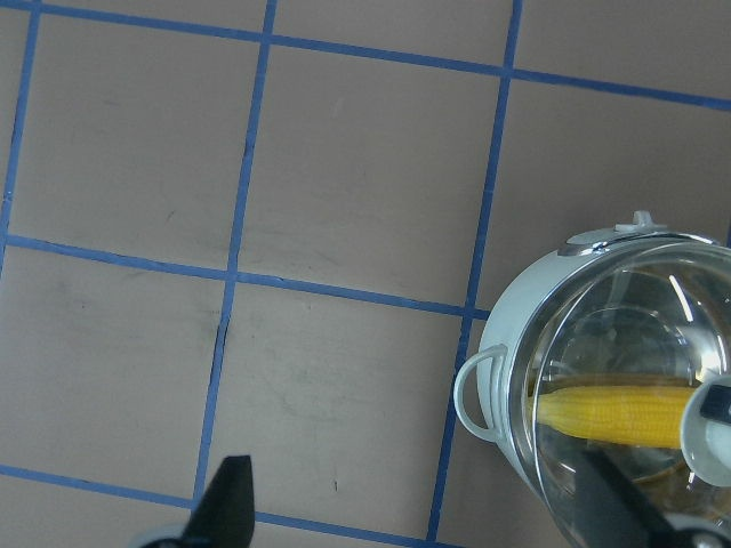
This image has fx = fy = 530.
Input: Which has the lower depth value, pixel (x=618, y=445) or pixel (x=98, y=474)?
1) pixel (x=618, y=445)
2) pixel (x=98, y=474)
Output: 1) pixel (x=618, y=445)
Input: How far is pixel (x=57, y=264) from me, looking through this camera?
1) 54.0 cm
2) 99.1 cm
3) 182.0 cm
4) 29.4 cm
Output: 1) 54.0 cm
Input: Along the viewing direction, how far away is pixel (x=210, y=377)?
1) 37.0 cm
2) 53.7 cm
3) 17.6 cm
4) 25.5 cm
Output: 2) 53.7 cm
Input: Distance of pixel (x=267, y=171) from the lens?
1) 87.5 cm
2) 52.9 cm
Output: 2) 52.9 cm
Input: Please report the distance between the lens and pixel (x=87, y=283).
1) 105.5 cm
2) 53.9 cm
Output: 2) 53.9 cm
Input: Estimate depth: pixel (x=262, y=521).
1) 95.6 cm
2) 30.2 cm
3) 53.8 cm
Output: 3) 53.8 cm
